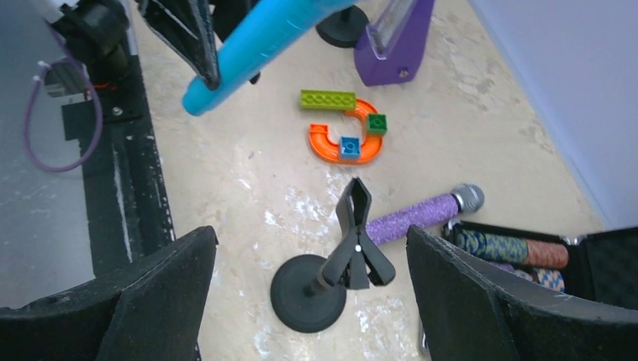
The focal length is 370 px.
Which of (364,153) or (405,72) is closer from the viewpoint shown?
(364,153)

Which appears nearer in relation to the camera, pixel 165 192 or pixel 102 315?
pixel 102 315

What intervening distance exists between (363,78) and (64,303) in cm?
66.1

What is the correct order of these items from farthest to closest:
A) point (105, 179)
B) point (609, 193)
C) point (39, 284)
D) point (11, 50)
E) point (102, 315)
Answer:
point (609, 193), point (11, 50), point (105, 179), point (39, 284), point (102, 315)

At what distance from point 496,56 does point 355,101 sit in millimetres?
361

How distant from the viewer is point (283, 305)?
0.50m

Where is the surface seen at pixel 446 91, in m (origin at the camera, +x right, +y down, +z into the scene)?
(0.247, -0.172, 0.714)

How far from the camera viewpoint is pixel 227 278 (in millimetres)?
518

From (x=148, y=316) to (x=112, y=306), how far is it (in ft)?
0.05

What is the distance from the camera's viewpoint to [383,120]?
618mm

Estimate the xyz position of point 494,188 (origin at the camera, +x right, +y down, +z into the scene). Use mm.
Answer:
(309, 14, 644)

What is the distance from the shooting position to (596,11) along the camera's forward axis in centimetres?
62.1

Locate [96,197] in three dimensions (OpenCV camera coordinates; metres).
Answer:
(-0.327, 0.025, 0.526)

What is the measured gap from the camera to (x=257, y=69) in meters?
0.27

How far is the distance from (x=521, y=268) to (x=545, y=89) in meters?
0.39

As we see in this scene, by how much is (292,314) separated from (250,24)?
1.269 ft

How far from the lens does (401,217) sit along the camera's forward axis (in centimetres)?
56.1

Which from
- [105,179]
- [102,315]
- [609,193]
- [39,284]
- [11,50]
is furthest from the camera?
[609,193]

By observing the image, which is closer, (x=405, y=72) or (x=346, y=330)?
(x=346, y=330)

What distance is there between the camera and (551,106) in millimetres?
726

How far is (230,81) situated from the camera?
0.28m

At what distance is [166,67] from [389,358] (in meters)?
0.60

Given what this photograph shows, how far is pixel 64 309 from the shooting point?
6.7cm
